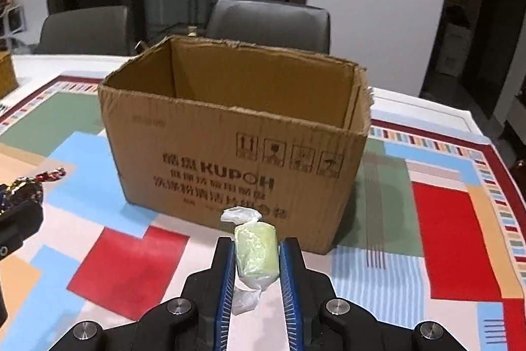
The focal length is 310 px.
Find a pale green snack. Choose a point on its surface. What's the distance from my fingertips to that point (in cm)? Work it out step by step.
Where the fingertips would meet: at (259, 248), depth ≈ 12.9 cm
Pale green snack: at (256, 239), depth ≈ 12.1 cm
Forward = object depth − fingertip depth = 12.1 − 12.9 = -0.8 cm
Right of the fingertips ≈ -0.1 cm
Down from the fingertips ≈ -0.6 cm
Straight-line distance = √(forward² + right² + down²) = √((-0.8)² + (-0.1)² + (-0.6)²) = 1.0 cm
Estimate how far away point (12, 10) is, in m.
1.402
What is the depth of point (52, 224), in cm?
30.0
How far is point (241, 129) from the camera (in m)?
0.227
